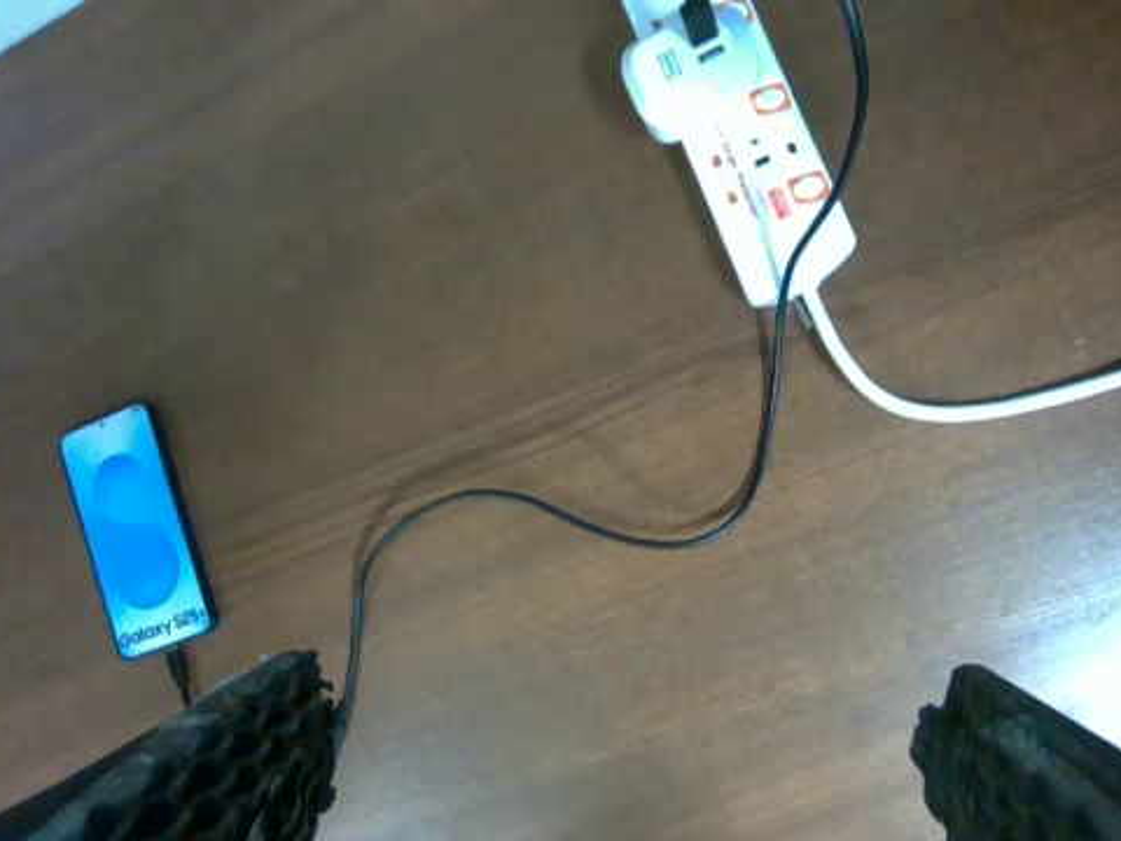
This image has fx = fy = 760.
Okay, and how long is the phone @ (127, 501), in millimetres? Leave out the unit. 157
